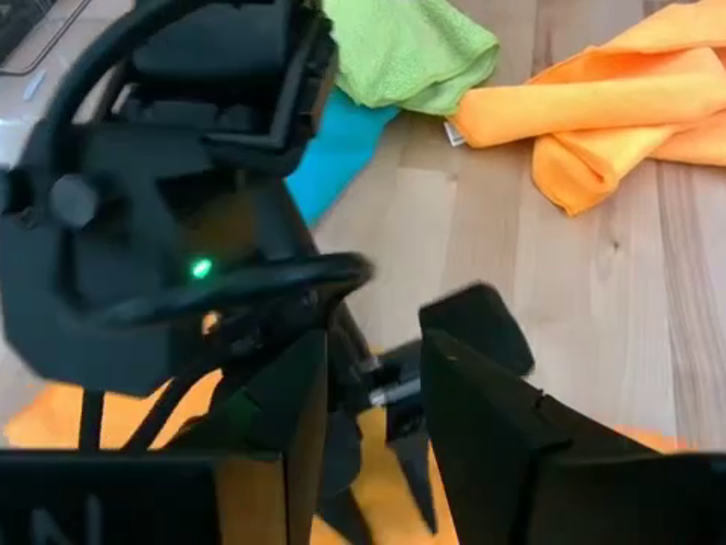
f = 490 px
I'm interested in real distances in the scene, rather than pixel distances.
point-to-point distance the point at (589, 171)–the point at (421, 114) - 14.4 cm.
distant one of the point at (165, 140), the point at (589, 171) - The point at (589, 171).
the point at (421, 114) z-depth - 42.1 cm.
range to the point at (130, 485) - 3.4 cm.
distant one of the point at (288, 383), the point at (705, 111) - The point at (705, 111).
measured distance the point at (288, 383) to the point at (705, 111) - 41.2 cm.
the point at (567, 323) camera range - 32.2 cm.
